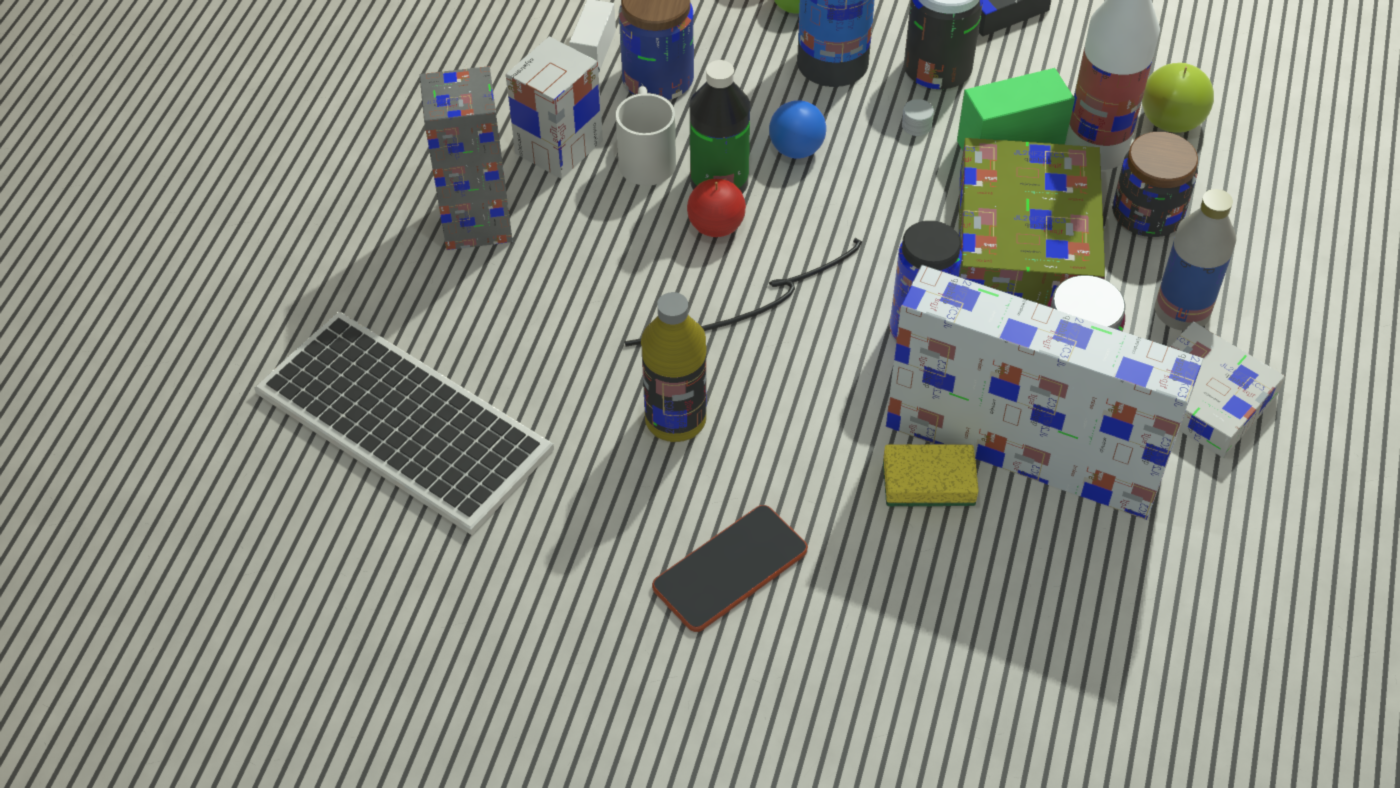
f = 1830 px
**For this image, determine the depth of the mug near (646, 138). [m]**
around 2.1 meters

**For this image, determine the depth of the bottle near (719, 129). [m]**
around 2.0 meters

**For this image, determine the depth of the box near (466, 157). [m]**
around 1.9 meters

